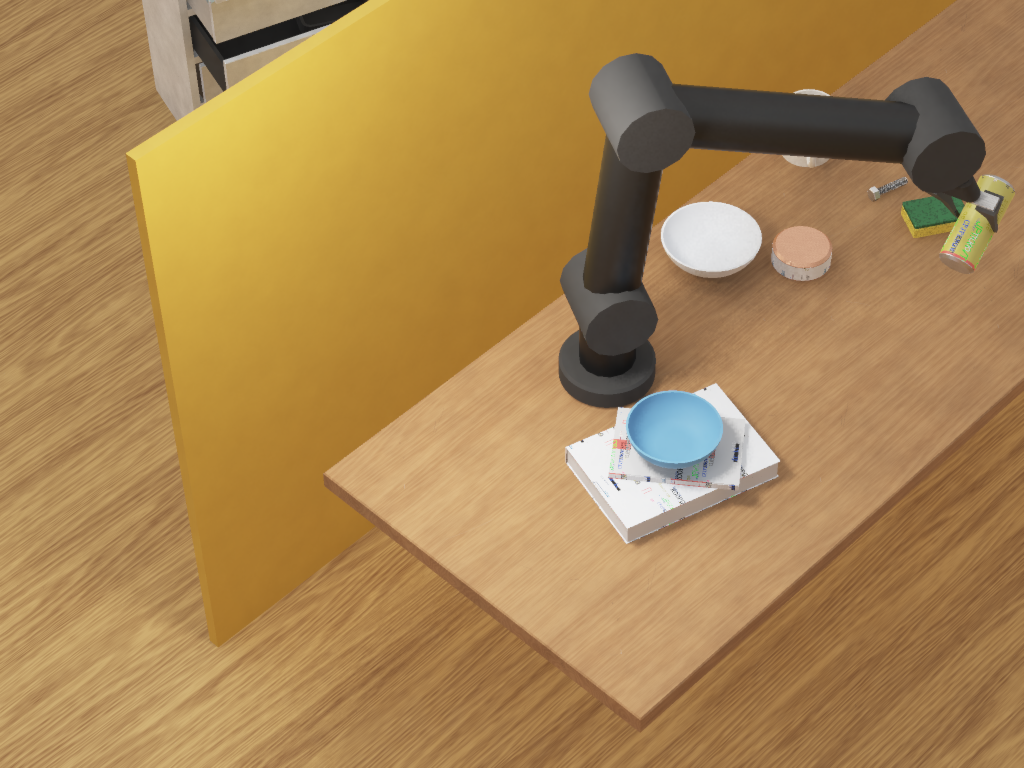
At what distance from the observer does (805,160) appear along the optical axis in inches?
142.15

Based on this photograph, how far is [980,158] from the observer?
307.1cm

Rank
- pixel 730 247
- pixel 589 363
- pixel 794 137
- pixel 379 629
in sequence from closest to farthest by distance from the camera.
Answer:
pixel 794 137 → pixel 589 363 → pixel 730 247 → pixel 379 629

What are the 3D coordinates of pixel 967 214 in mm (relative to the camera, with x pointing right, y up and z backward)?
(625, 233, -3331)

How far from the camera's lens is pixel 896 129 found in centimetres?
304.3

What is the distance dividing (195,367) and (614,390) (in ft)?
1.977

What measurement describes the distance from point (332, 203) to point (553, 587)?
702 millimetres

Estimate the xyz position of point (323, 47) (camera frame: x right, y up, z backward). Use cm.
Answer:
(-25.3, 45.1, -325.2)

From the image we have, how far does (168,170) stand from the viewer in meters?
3.149

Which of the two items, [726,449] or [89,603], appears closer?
[726,449]

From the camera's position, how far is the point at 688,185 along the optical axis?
13.776ft

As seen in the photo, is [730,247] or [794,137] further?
[730,247]

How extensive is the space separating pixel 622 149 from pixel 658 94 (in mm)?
80

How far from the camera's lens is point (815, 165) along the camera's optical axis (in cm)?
361.9

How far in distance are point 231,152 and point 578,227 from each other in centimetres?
91.2

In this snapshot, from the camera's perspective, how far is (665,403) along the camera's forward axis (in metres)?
3.214

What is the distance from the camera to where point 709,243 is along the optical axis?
138.06 inches
